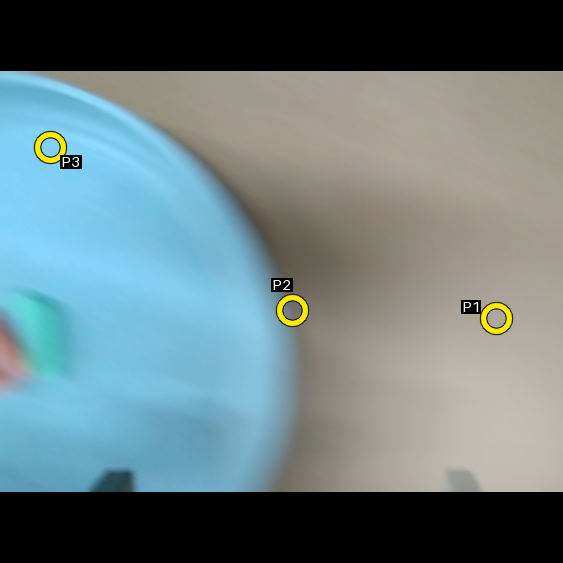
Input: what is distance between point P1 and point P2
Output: 7.7 cm
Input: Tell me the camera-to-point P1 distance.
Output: 20.3 cm
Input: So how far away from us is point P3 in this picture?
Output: 20.3 cm
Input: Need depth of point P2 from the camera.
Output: 21.3 cm
